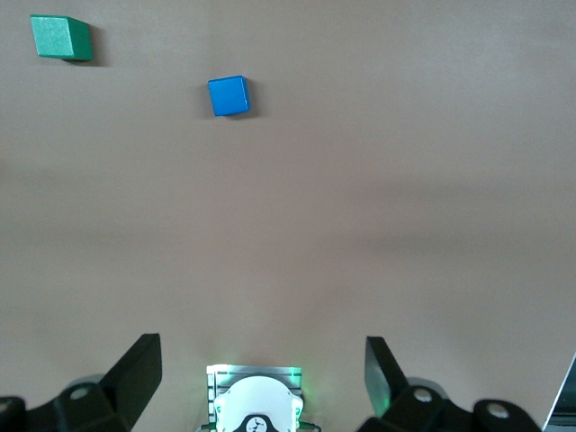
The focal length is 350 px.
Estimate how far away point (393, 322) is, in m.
0.68
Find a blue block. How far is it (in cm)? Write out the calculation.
Position in the image: (229, 92)
Edges: (226, 77), (232, 114)
Size in the image = sqrt((232 - 226)^2 + (114 - 77)^2) = 37 px
Physical size: about 5.1 cm
Depth = focal length * physical size / size in the image = 350 * 5.1 / 37 = 48.2 cm
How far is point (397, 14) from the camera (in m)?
0.50
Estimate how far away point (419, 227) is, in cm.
61.3
